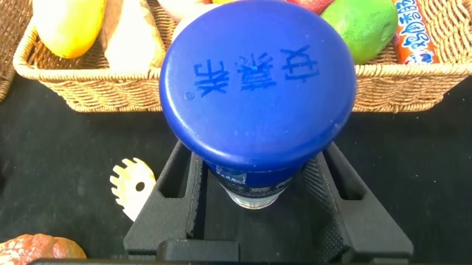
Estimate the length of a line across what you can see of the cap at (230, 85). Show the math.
Real size ≈ 5.5 cm
Edge pixels: (160, 85), (355, 85)
Size in pixels = 355 − 160 = 195 px
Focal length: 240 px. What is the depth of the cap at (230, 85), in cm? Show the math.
Depth = focal length × real size ÷ size in pixels = 240 × 5.5 ÷ 195 = 6.8 cm
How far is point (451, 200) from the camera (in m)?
0.19
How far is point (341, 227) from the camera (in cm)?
7.3
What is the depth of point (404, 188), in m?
0.20
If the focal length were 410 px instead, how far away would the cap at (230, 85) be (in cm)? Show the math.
Depth = focal length × real size ÷ size in pixels = 410 × 5.5 ÷ 195 = 11.6 cm
